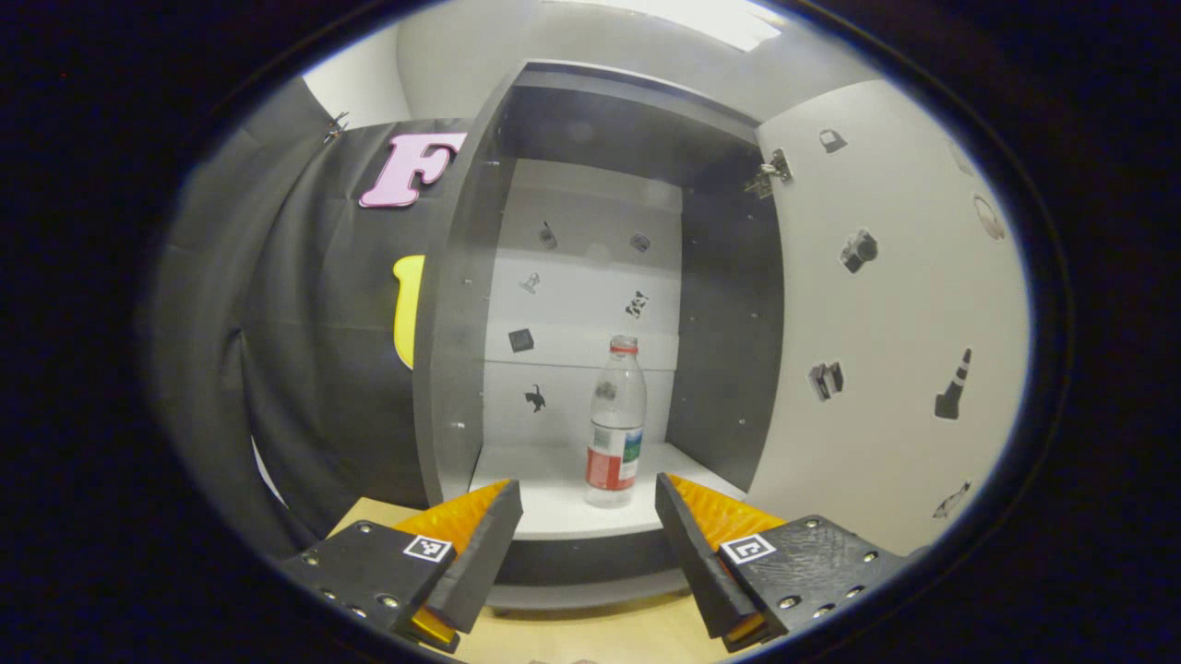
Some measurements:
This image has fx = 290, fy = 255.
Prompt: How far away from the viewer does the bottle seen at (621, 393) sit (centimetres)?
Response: around 29.4 cm

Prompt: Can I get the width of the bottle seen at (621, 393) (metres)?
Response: around 0.056 m

